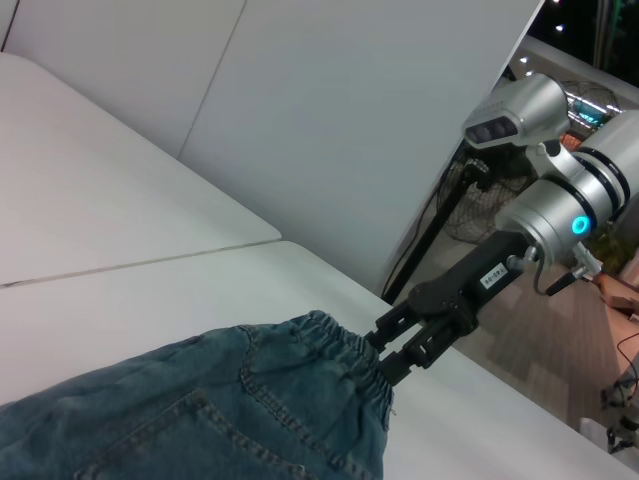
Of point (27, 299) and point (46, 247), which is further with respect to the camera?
point (46, 247)

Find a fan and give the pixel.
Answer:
(479, 215)

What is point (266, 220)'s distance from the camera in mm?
923

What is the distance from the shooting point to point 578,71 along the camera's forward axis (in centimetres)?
657.1

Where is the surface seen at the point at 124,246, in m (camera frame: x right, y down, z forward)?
(-0.187, 0.003, 0.605)

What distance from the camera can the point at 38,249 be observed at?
523 millimetres

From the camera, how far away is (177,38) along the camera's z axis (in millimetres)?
934

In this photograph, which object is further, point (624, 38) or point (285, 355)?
point (624, 38)

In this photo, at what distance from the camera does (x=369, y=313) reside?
2.488 feet

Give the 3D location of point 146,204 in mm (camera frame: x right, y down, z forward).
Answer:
(-200, -46, 730)

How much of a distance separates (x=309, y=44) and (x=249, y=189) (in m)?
0.228

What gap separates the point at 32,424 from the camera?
0.341 metres

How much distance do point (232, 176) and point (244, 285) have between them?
0.317m

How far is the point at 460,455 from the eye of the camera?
552 mm

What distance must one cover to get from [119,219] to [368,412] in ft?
1.131

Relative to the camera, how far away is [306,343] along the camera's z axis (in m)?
0.515

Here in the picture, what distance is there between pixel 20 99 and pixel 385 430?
2.259ft

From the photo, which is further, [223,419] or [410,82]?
[410,82]
